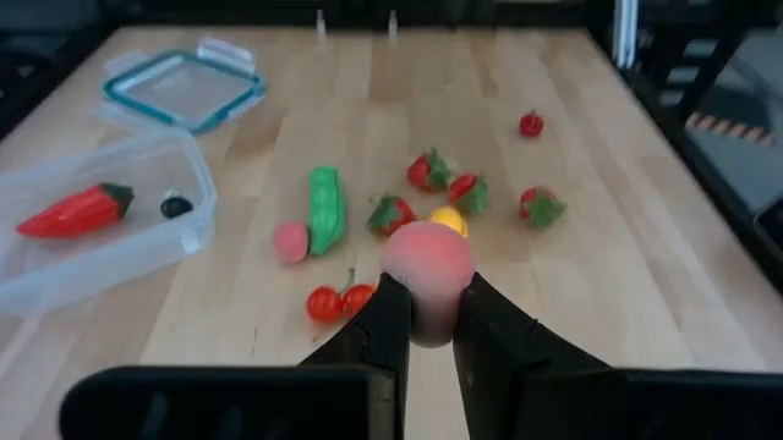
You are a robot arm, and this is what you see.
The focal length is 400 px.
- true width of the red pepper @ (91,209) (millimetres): 30
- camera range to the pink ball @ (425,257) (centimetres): 9.3
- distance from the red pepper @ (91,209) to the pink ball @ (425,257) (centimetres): 33.9
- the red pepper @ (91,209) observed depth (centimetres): 31.7
